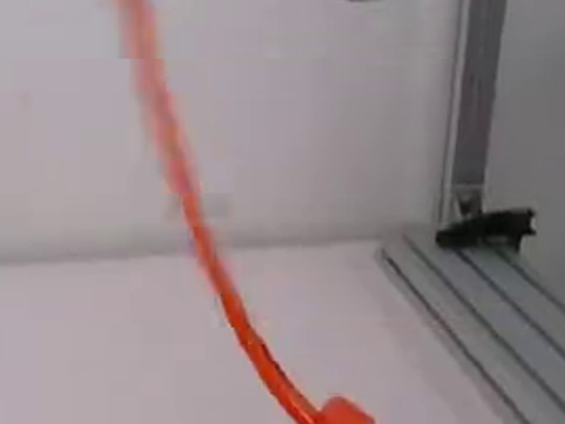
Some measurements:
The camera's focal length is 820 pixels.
camera-to-point [395, 122] distance	932 mm
distance from camera to point [505, 181]	977 mm
point [332, 210] z distance from camera	949 mm
